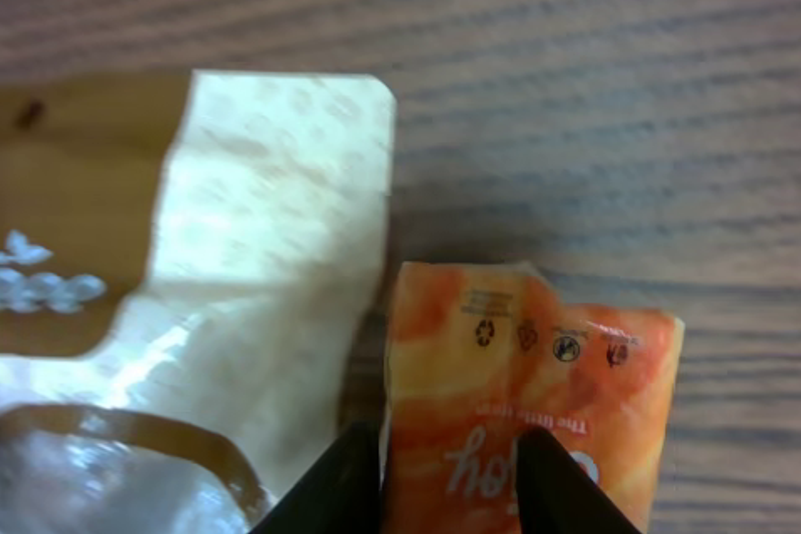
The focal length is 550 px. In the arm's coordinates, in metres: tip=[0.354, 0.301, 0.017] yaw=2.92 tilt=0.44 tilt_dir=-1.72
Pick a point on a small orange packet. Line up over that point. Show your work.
Small orange packet: pixel (513, 362)
Spot straight below the gripper: (453, 452)
Gap right in the image ≈ 0.009 m
Gap up in the image ≈ 0.017 m
Image right, in the arm's axes = (cos(yaw), sin(yaw)) = (cos(2.92), sin(2.92)) = (-0.976, 0.220)
Image up, in the arm's axes = (-sin(yaw), cos(yaw)) = (-0.220, -0.976)
Move = gap right · image right + gap up · image up = 0.009 · (-0.976, 0.220) + 0.017 · (-0.220, -0.976) = (-0.013, -0.015) m
Target = tip + move = (0.354, 0.301) + (-0.013, -0.015) = (0.341, 0.286) m
Length of the move = √((-0.013)² + (-0.015)²) = 0.01985 m
Lined up before moving (within 0.02 m)? 0.01985 < 0.02, so yes
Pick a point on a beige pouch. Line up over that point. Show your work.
Beige pouch: pixel (155, 211)
Spot straight below the gripper: (453, 452)
Gap right in the image ≈ -0.060 m
Gap up in the image ≈ 0.043 m
Image right, in the arm's axes = (cos(yaw), sin(yaw)) = (cos(2.92), sin(2.92)) = (-0.976, 0.220)
Image up, in the arm's axes = (-sin(yaw), cos(yaw)) = (-0.220, -0.976)
Move = gap right · image right + gap up · image up = -0.060 · (-0.976, 0.220) + 0.043 · (-0.220, -0.976) = (0.049, -0.055) m
Target = tip + move = (0.354, 0.301) + (0.049, -0.055) = (0.403, 0.246) m
Length of the move = √(0.049² + (-0.055)²) = 0.074 m
Lined up before moving (within 0.02 m)? 0.074 ≥ 0.02, so no
